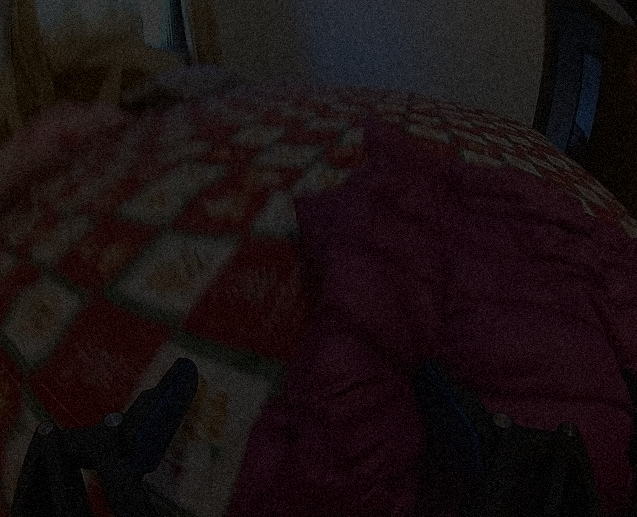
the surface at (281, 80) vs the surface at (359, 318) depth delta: 182 centimeters
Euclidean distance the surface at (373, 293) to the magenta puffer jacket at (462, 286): 5 centimeters
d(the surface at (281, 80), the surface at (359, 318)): 236 centimeters
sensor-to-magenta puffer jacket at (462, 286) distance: 13 centimeters
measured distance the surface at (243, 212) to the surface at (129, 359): 16 centimeters
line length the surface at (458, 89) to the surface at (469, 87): 9 centimeters
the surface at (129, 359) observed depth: 13 centimeters
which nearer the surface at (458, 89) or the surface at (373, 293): The surface at (373, 293)
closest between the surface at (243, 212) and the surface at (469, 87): The surface at (243, 212)
